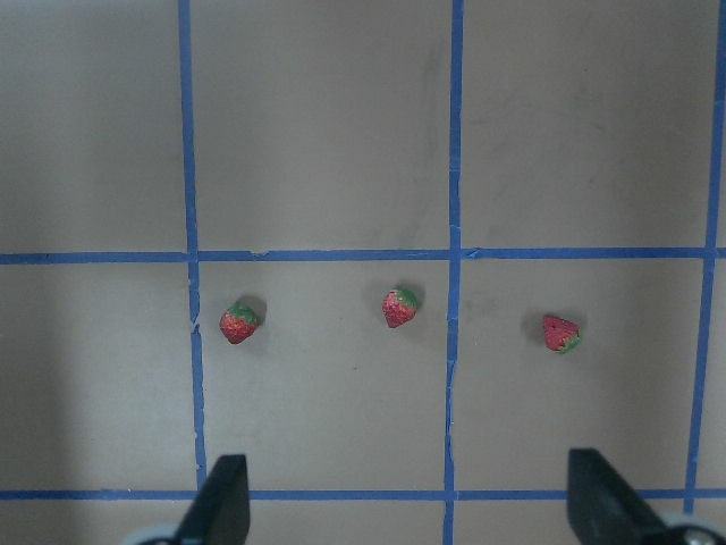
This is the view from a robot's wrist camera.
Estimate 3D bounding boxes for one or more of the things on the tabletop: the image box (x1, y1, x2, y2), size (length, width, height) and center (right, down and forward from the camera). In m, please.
1. red strawberry: [542, 316, 581, 354], [0.029, 0.028, 0.032], [0.178, 0.055, 0.478] m
2. red strawberry: [382, 290, 419, 328], [0.032, 0.028, 0.028], [0.032, 0.029, 0.479] m
3. red strawberry: [219, 303, 260, 344], [0.032, 0.029, 0.029], [-0.112, 0.045, 0.482] m

